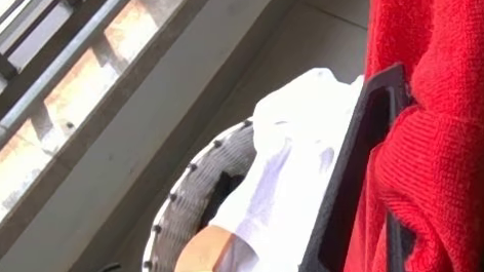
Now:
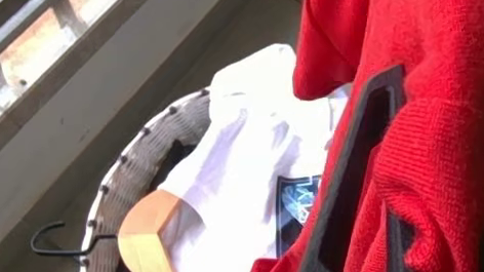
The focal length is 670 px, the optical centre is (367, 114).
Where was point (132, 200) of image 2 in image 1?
[185, 237]
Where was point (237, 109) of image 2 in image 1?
[282, 138]
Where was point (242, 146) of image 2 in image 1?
[289, 175]
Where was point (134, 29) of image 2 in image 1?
[173, 60]
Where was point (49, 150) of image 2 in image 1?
[100, 188]
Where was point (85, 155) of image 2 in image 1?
[131, 194]
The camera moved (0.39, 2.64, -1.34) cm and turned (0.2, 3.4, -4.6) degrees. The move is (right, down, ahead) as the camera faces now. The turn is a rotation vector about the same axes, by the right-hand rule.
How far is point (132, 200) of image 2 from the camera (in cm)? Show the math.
Same point in image 1: (185, 237)
Lens distortion: small
With the camera's turn undone = (185, 237) rotated by (-0.2, -3.4, 4.6) degrees = (132, 225)
Disparity in y = 225 - 200 = 25 px
Pixels from centre = 225 - 114 = 111 px
Depth = (focal length * move down - pixels from centre * move ahead) / disparity = (670 * 2.64 - 111 * (-1.34)) / 25 = (1768.8 - (-148.74)) / 25 = 1917.54 / 25 = 76.7 cm
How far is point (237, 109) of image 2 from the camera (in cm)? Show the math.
Same point in image 1: (282, 138)
Lens distortion: small
With the camera's turn undone = (282, 138) rotated by (-0.2, -3.4, 4.6) degrees = (240, 132)
Disparity in y = 132 - 109 = 23 px
Pixels from centre = 132 - 114 = 18 px
Depth = (focal length * move down - pixels from centre * move ahead) / disparity = (670 * 2.64 - 18 * (-1.34)) / 23 = (1768.8 - (-24.12)) / 23 = 1792.92 / 23 = 78.0 cm
